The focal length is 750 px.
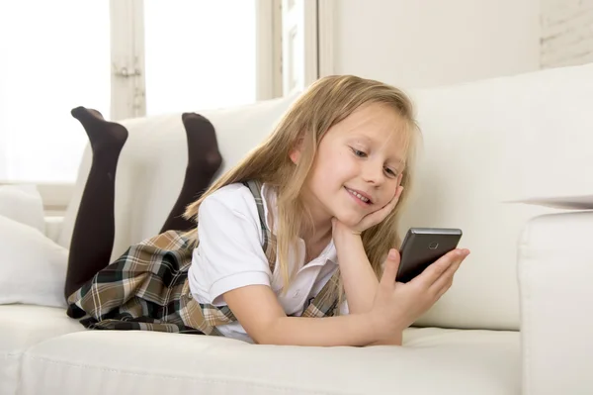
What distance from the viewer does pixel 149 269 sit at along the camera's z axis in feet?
5.61

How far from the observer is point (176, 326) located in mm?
1521

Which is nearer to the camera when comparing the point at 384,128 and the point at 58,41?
the point at 384,128

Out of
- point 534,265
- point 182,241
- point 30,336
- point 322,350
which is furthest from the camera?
point 182,241

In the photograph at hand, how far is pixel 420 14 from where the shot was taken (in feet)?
12.1

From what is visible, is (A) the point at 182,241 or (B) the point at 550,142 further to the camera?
(A) the point at 182,241

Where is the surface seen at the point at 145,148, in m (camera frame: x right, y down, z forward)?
(-0.43, -0.14, 2.12)

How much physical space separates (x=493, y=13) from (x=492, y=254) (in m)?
2.59

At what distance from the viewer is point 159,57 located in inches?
153

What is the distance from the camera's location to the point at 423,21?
3705mm

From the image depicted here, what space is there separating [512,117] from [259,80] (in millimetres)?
2871

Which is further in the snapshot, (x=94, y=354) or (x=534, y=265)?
(x=94, y=354)

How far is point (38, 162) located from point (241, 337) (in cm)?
245

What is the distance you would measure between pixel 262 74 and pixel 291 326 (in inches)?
125

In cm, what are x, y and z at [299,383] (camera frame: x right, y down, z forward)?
(0, 23, 92)

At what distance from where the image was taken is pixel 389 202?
4.56 ft

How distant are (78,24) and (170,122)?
177 centimetres

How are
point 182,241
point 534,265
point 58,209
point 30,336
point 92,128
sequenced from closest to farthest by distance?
1. point 534,265
2. point 30,336
3. point 182,241
4. point 92,128
5. point 58,209

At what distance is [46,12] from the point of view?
11.8 feet

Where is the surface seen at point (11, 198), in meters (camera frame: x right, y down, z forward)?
(-0.78, 0.00, 2.05)

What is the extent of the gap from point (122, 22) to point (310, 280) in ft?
8.85

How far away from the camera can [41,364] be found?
4.03ft

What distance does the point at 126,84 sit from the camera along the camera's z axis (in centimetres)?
378
